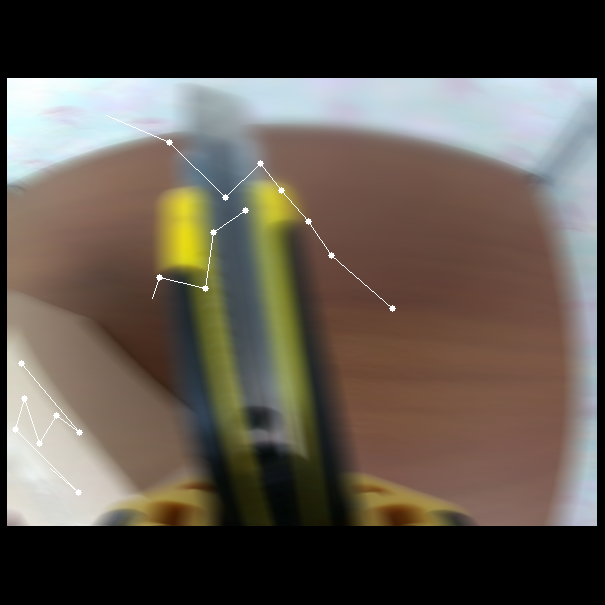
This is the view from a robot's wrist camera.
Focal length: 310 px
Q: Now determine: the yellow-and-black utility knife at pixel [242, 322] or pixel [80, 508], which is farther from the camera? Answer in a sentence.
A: Pixel [80, 508] is further away.
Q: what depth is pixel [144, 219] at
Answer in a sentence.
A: It's about 347 mm away.
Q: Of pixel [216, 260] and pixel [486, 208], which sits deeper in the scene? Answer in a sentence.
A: Pixel [486, 208] is further away.
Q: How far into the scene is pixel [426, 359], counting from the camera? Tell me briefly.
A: Somewhere near 291 mm.
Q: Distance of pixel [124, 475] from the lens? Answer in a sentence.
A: It's 124 mm away.
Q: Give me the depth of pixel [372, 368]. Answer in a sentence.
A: Pixel [372, 368] sits about 292 mm away.
